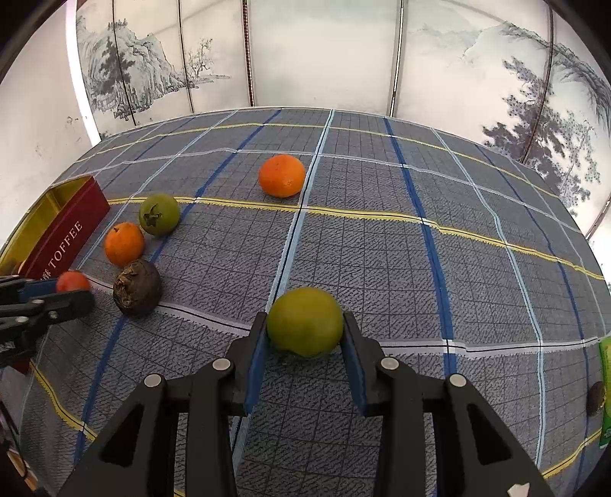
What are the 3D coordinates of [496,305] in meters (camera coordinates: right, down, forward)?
(0.143, 0.034, 0.129)

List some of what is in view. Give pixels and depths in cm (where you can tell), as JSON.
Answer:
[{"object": "painted folding screen", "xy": [305, 57], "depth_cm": 54.9}, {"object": "small dark fruit", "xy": [594, 398]}, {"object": "checked blue-grey cloth", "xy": [382, 249], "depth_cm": 16.4}, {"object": "green fruit", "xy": [304, 321], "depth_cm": 9.8}]

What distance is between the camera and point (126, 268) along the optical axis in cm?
12.3

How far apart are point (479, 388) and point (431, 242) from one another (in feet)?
0.38

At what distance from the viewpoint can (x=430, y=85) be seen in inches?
19.49

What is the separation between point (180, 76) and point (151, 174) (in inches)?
40.62

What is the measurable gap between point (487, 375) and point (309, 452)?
113 millimetres

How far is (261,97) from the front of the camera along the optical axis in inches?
27.14

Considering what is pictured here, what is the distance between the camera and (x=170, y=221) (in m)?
0.17

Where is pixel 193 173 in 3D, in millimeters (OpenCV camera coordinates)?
(-128, -100, 242)

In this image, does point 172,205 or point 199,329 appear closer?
point 199,329

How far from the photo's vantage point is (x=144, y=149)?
0.33 m

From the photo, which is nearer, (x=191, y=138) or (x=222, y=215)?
(x=222, y=215)

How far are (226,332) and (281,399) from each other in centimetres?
4.9

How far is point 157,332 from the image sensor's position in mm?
122

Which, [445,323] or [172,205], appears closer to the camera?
[445,323]

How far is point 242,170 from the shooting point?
0.782 ft

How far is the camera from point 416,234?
17.2cm
